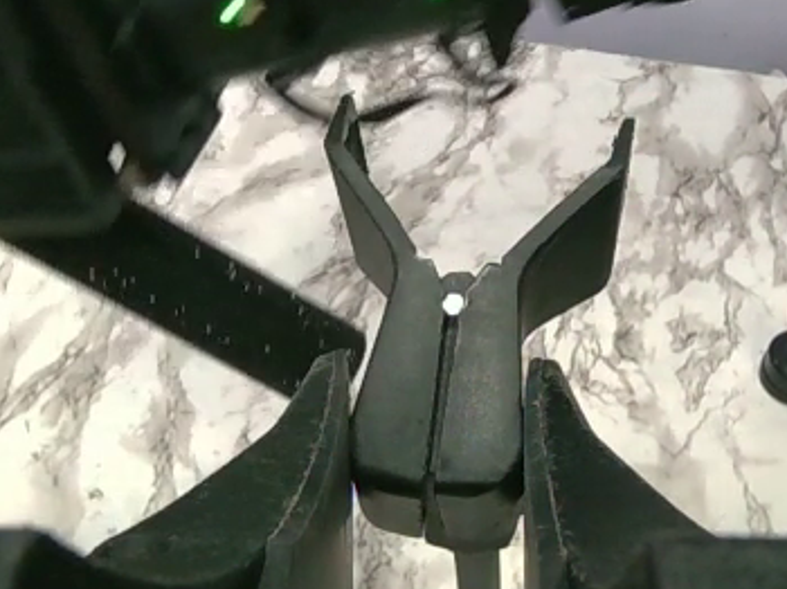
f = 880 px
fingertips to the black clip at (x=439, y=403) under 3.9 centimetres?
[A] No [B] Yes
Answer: [B] Yes
